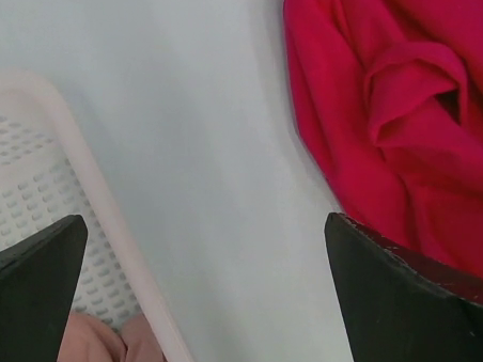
Query: Assuming the basket at (82,169) stays put, should the red t-shirt at (408,98) be carried down or up in the picture to reach it?
Result: down
Query: If the red t-shirt at (408,98) stays put, which way does the basket at (82,169) go to reach it, right or left?
Result: right
Query: Looking at this image, if the gripper moves 7 centimetres forward, will the fingertips travel beyond the red t-shirt at (408,98)?
Result: no
